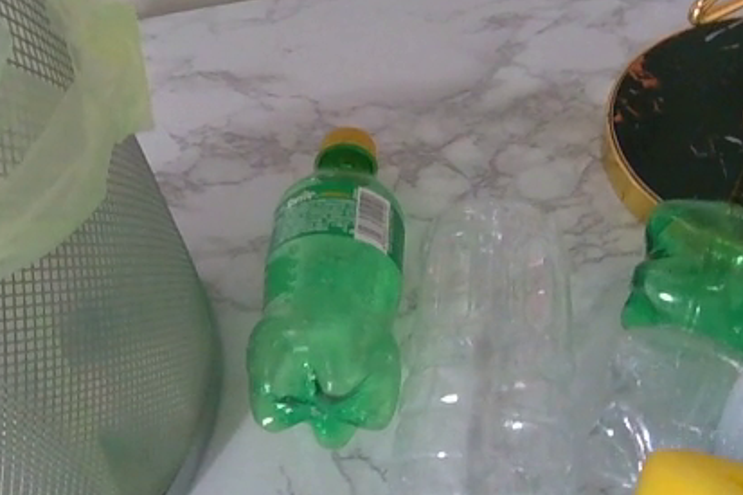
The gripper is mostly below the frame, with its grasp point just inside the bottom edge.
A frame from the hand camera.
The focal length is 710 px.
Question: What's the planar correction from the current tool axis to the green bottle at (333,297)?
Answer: right 1.8 centimeters, down 7.9 centimeters

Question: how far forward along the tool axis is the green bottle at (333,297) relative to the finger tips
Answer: 17.7 centimeters

